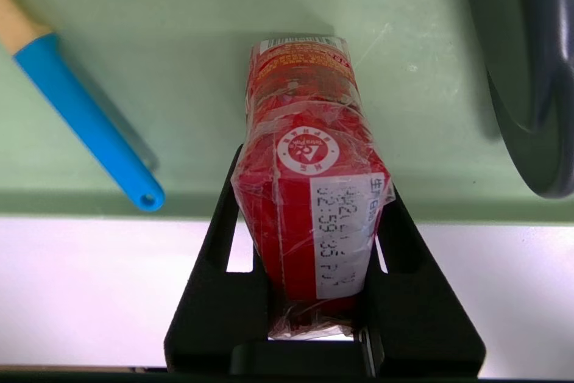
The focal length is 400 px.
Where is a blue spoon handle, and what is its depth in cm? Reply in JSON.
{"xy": [87, 120], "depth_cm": 15.6}
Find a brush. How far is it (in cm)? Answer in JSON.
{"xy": [549, 85], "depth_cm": 11.5}
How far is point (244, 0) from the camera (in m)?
0.146
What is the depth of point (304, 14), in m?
0.149
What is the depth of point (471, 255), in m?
0.213
